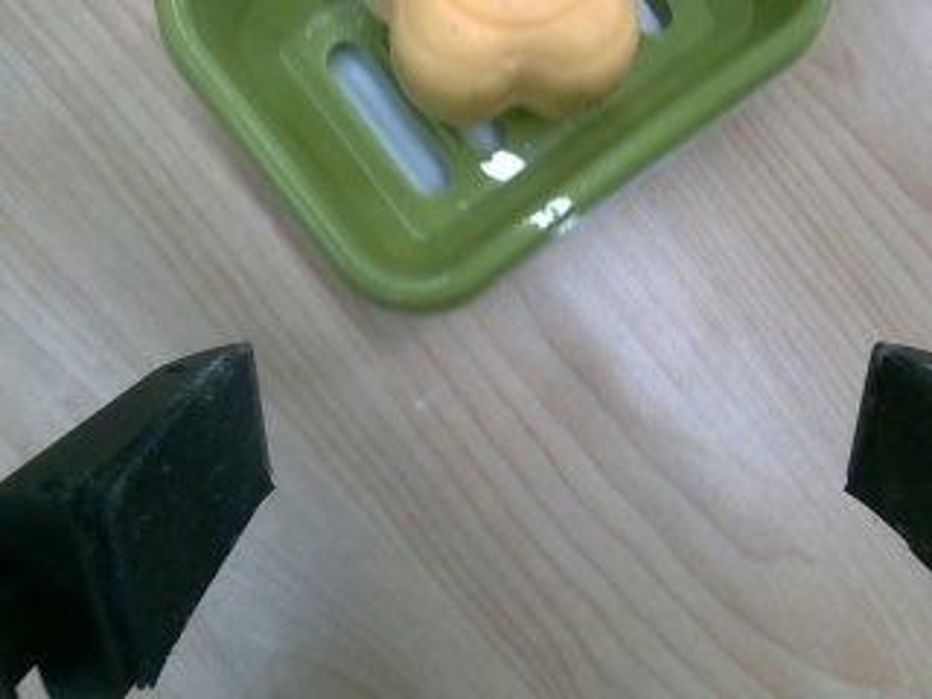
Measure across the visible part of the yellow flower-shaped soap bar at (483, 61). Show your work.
Physical size ≈ 4.6 cm
Endpoints: (394, 61), (633, 61)
Size in the image = 633 - 394 = 239 px
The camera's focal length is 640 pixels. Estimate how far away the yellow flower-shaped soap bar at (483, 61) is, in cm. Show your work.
Distance from the camera = focal length × physical size / size in the image = 640 × 4.6 / 239 = 12.3 cm
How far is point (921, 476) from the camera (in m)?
0.080
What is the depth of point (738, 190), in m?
0.172
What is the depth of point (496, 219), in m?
0.143
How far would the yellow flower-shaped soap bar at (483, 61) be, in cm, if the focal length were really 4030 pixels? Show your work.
Distance from the camera = focal length × physical size / size in the image = 4030 × 4.6 / 239 = 77.6 cm
